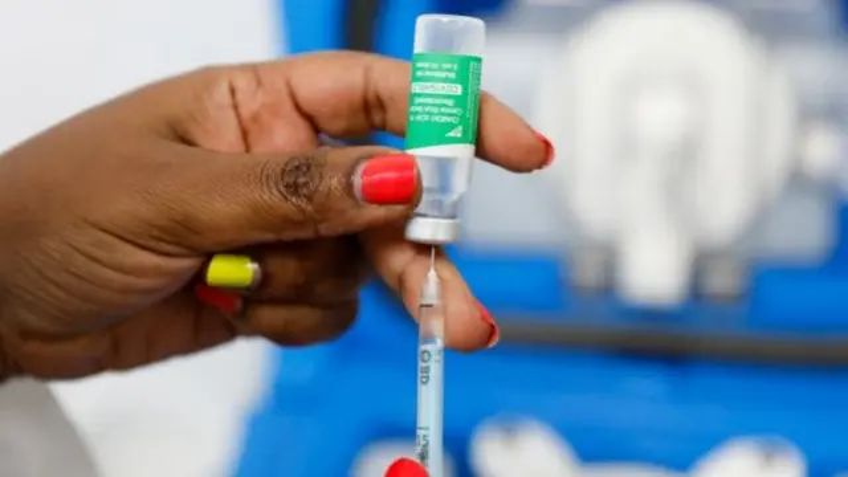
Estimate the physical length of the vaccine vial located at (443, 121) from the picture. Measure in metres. Roughly 0.057 meters.
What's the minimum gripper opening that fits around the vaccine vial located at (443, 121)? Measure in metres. Roughly 0.016 meters.
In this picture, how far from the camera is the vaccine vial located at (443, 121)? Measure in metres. Roughly 0.443 meters.
